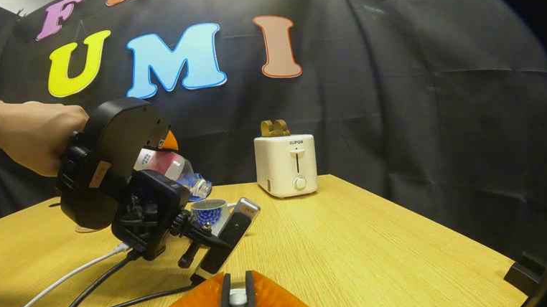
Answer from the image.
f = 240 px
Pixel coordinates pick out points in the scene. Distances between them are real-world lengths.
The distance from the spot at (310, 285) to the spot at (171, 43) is ninety-one centimetres.
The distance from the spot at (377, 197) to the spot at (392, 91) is forty-five centimetres.
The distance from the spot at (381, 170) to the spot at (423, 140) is twenty-one centimetres.
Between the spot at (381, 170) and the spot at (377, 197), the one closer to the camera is the spot at (377, 197).
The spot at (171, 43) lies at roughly seventy-one centimetres from the camera.
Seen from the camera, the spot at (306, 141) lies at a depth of fifty-seven centimetres.
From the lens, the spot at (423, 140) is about sixty-four centimetres away.
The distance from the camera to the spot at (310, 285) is twenty-one centimetres.
